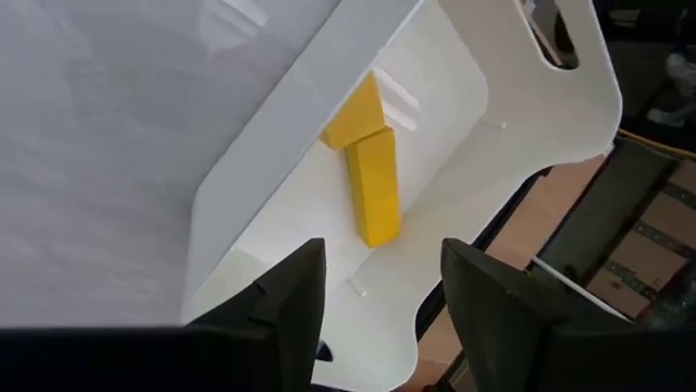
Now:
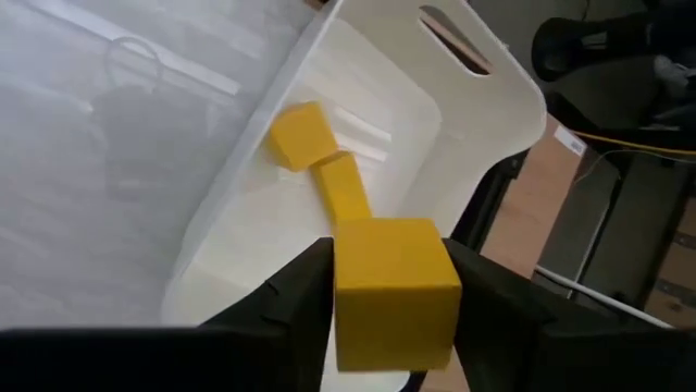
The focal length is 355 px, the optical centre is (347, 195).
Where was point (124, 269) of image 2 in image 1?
[123, 226]
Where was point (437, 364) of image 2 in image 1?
moved
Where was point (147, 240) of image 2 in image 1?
[152, 197]
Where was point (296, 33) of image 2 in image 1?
out of view
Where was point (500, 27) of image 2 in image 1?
out of view
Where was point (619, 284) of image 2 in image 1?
[574, 260]
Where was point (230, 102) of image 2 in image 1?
[265, 49]
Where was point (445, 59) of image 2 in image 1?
[524, 41]
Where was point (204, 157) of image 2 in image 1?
[228, 111]
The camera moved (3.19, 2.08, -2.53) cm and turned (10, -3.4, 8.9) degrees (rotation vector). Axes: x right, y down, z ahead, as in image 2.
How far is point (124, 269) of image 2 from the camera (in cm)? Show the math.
Match in image 1: (123, 226)
Lens distortion: small
Without the rotation = (123, 226) rotated by (-10, 3.4, -8.9) degrees = (156, 321)
Disparity in y = 321 − 269 = 52 px
Pixels from centre = 321 − 195 = 126 px
Depth = (focal length × move down − pixels from centre × move ahead) / disparity = (355 × 2.08 − 126 × (-2.53)) / 52 = (738.4 − (-318.78)) / 52 = 1057.18 / 52 = 20.3 cm
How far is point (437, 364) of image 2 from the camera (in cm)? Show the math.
Match in image 1: it moved, so can't triangulate
Depth by eye ≈ 9.1 cm
